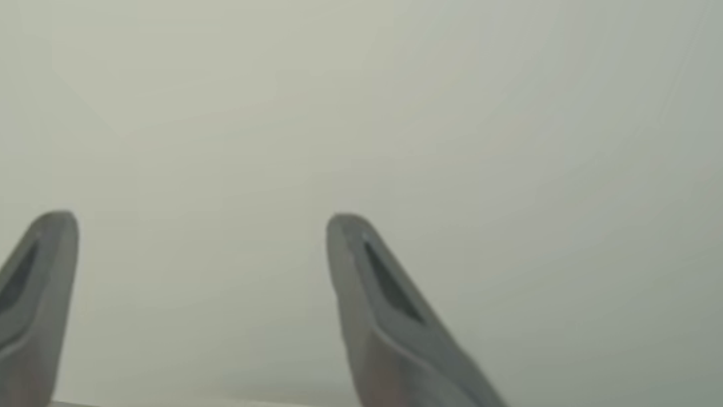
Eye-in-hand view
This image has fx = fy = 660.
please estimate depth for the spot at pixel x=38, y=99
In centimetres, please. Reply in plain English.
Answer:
From where the picture was taken, the spot at pixel x=38, y=99 is about 59.8 cm away.
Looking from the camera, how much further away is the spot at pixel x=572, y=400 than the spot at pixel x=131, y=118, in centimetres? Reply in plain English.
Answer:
Along the optical axis, the spot at pixel x=572, y=400 is offset behind the spot at pixel x=131, y=118 by 10.3 cm.
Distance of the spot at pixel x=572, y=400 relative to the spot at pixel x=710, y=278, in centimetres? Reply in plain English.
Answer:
The distance of the spot at pixel x=710, y=278 from the spot at pixel x=572, y=400 is about 17.8 cm.
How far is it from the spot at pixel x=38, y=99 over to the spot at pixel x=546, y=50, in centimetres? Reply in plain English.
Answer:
Straight-line distance, the spot at pixel x=38, y=99 to the spot at pixel x=546, y=50: 46.3 cm.
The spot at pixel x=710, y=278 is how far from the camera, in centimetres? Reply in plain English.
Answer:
The distance from the camera to the spot at pixel x=710, y=278 is 62.9 cm.
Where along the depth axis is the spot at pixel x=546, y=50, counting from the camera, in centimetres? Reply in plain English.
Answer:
The spot at pixel x=546, y=50 lies at roughly 55.1 cm from the camera.
